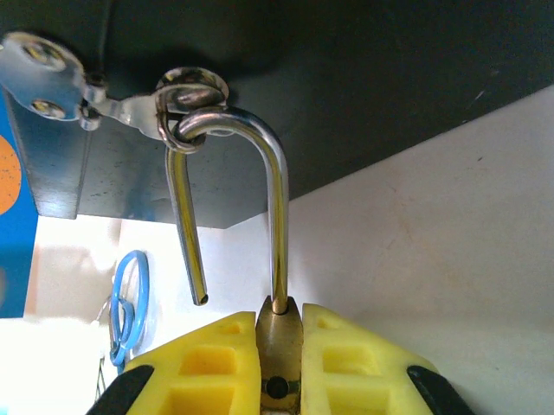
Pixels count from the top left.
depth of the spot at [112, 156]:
8.5cm
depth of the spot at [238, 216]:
15.4cm
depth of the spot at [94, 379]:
60.6cm
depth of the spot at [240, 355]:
6.8cm
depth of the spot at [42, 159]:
8.5cm
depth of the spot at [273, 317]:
8.4cm
